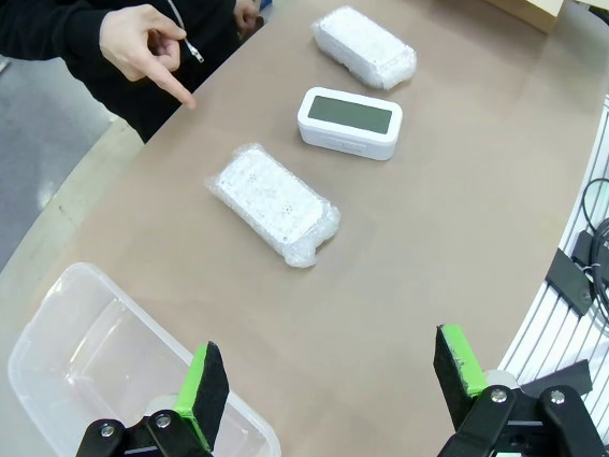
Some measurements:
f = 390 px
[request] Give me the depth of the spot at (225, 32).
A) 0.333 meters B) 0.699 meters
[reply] B
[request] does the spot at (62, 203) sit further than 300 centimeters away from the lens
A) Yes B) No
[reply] B
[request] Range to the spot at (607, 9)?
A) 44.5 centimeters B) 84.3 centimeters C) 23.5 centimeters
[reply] A
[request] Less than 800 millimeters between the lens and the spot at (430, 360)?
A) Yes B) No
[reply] A
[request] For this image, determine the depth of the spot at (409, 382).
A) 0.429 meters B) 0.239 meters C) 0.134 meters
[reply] A
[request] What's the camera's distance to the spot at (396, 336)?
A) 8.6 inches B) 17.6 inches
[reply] B
